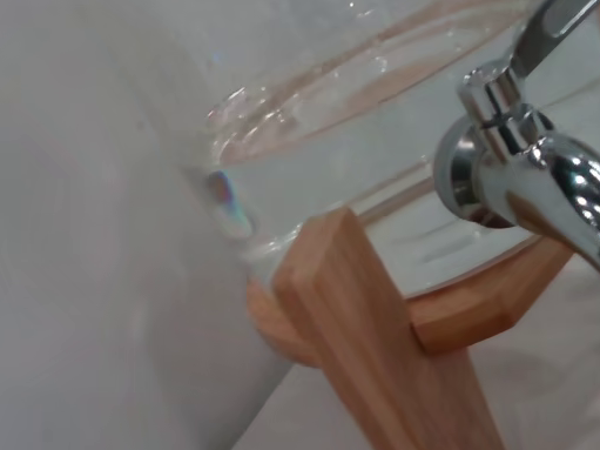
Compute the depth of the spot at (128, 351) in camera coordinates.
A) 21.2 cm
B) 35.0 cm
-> B
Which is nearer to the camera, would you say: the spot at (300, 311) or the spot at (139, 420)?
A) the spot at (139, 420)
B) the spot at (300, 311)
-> B
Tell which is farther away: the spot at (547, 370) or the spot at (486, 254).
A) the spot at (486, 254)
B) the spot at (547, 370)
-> B
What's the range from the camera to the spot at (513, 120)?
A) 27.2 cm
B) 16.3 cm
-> B
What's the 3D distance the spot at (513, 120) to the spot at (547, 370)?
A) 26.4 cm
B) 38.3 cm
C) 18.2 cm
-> C
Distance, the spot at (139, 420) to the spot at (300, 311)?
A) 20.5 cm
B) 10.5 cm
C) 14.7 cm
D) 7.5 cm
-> A
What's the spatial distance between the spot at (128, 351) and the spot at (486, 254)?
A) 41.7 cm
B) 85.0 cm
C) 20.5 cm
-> C
